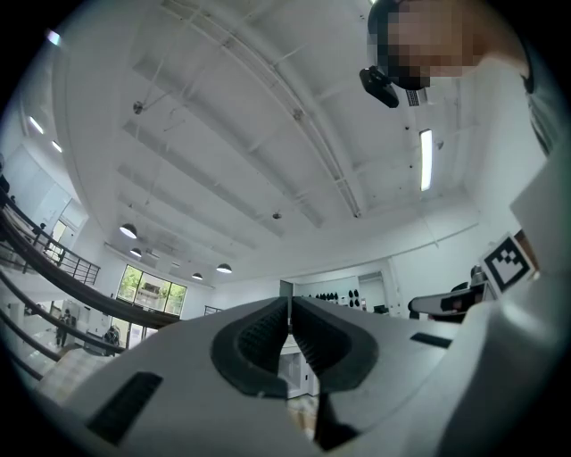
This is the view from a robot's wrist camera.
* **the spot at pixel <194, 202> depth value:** 3.5 metres
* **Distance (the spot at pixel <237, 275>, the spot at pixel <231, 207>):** 3.4 metres
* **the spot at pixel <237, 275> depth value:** 5.6 metres
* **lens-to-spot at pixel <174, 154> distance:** 2.2 metres
